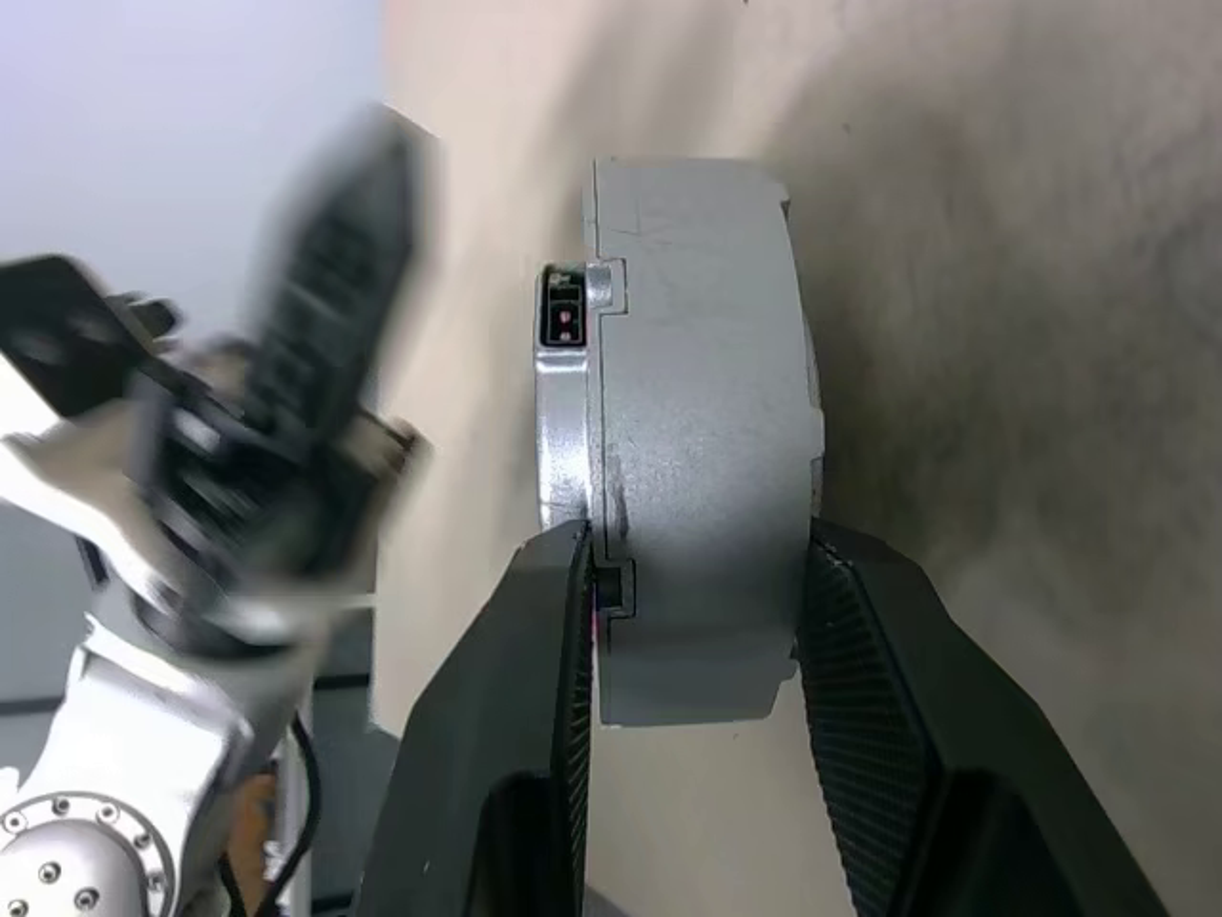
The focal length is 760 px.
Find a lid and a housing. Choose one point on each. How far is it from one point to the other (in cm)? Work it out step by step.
Lid: at (566, 430), depth ≈ 9.7 cm
Housing: at (707, 421), depth ≈ 8.8 cm
Gap in the image plane ≈ 1.7 cm
Depth gap = 9.7 − 8.8 = 0.9 cm
Straight-line distance = √(gap in the image plane² + depth gap²) = √(1.7² + 0.9²) = 1.9 cm
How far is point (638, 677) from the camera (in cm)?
9.8
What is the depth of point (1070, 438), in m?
0.09
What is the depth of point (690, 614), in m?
0.09
